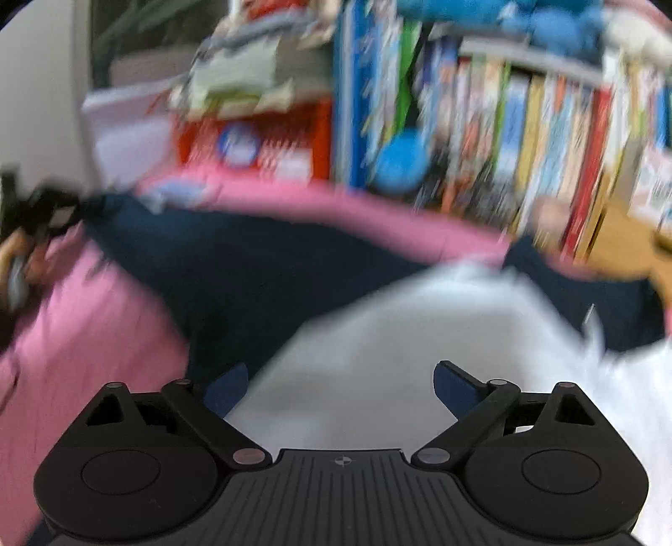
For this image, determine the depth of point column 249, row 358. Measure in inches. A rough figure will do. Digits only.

7

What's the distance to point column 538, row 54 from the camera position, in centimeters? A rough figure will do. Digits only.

24

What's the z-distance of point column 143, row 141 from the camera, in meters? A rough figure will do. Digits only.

0.47

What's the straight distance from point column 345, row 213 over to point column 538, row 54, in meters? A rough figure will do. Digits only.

0.32

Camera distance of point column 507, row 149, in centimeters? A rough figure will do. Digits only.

34

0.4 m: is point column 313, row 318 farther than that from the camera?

No

